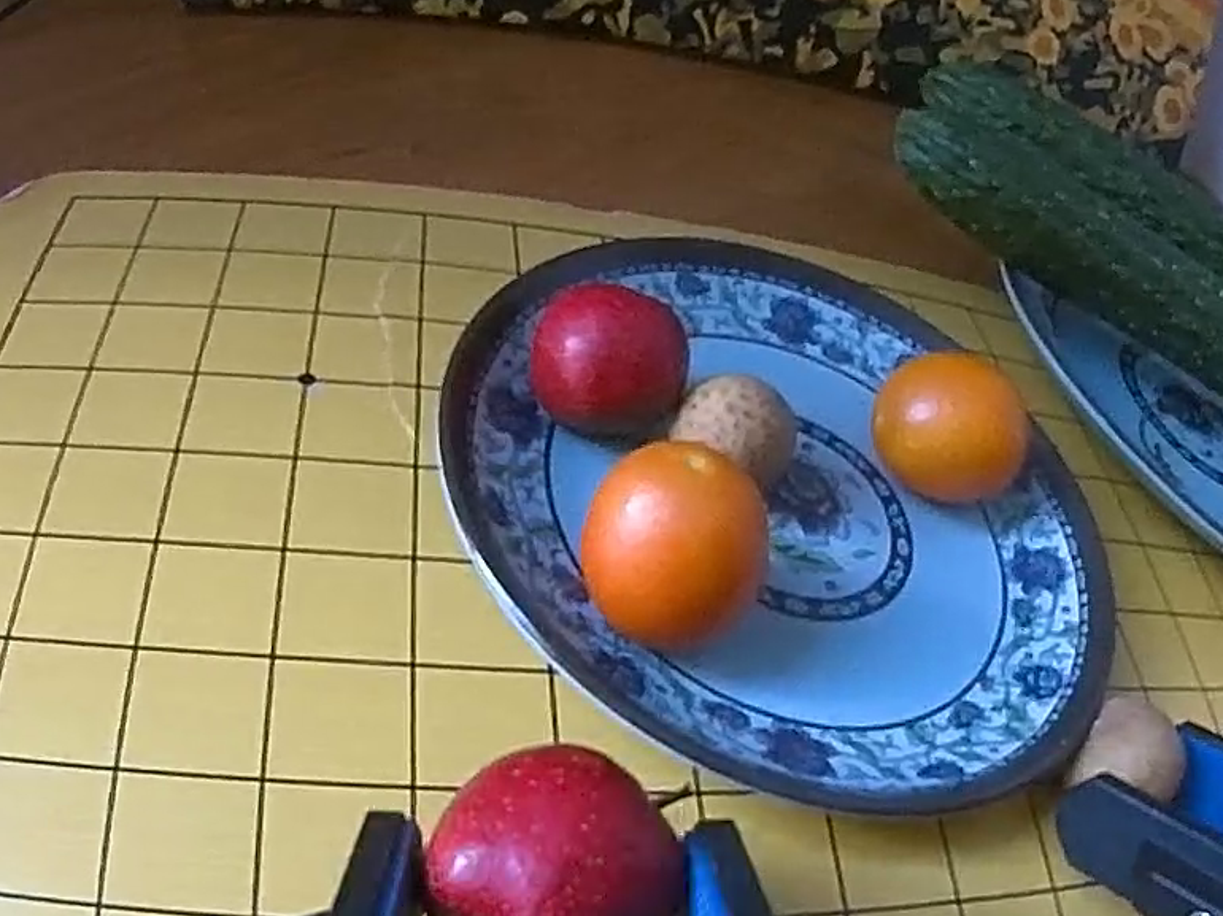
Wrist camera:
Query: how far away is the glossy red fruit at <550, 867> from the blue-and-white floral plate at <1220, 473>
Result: around 26.5 cm
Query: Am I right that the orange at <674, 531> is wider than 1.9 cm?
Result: yep
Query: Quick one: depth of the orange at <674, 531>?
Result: around 14.7 cm
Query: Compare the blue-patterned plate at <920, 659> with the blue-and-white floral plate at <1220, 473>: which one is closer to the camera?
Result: the blue-patterned plate
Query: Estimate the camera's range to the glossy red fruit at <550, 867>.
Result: around 10.4 cm
